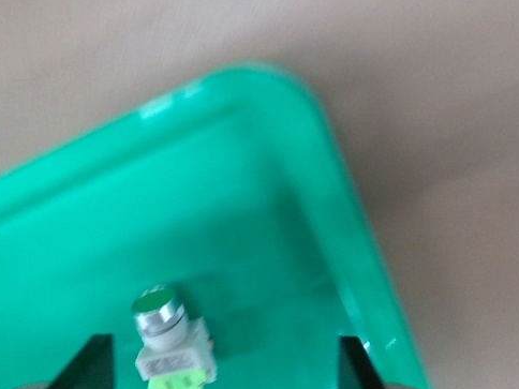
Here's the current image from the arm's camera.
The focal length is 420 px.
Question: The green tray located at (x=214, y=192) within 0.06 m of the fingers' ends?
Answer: No.

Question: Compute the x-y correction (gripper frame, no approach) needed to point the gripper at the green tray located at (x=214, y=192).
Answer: Left: 0.011 m / up: 0.056 m.

